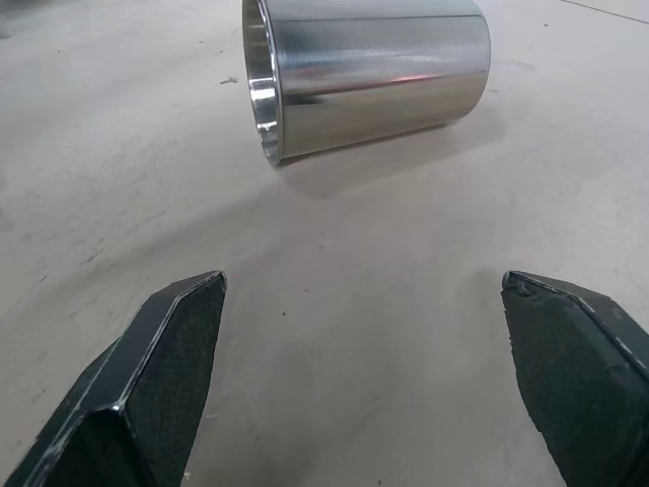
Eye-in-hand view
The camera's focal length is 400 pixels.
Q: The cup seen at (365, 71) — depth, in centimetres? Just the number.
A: 13.3
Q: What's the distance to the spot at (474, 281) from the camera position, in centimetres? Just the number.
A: 11.5
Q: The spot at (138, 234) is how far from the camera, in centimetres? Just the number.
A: 13.2
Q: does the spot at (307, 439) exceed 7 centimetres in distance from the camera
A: Yes.
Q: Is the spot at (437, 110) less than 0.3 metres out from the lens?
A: Yes.
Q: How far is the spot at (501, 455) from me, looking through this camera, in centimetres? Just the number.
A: 8.4
